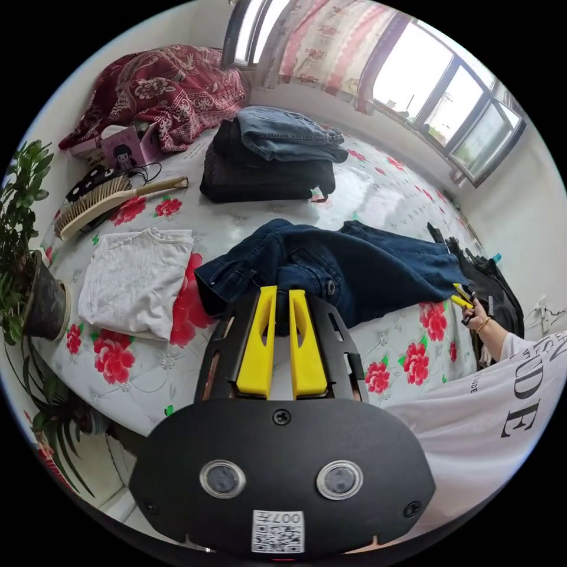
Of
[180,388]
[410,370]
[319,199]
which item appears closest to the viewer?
[180,388]

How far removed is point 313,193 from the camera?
58.6 cm

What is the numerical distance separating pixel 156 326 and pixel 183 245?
0.202 metres

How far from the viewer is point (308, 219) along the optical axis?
52.1cm

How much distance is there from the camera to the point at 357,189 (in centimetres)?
68.7

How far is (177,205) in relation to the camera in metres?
0.433

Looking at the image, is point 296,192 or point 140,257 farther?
point 296,192

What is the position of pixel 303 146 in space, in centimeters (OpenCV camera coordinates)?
(5.1, -44.6, 40.9)

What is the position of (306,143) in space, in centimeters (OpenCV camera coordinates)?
(5.9, -45.5, 40.7)

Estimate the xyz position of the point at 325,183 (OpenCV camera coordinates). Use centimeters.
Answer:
(12.4, -34.6, 47.9)

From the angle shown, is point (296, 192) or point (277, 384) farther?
point (296, 192)

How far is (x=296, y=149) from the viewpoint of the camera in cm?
39.9

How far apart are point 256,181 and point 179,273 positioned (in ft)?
1.152

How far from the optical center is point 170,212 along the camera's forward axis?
41.7 centimetres

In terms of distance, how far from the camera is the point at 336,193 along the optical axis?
24.52 inches

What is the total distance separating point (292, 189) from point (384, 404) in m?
0.721

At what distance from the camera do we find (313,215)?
535 mm

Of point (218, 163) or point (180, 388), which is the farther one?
point (218, 163)

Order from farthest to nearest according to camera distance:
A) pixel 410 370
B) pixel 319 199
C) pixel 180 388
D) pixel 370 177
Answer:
pixel 370 177 > pixel 319 199 > pixel 410 370 > pixel 180 388

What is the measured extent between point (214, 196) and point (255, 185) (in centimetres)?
13.7

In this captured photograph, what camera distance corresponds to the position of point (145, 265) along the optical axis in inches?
12.32

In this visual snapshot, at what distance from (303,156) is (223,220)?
0.318 meters

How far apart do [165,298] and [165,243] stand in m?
0.152
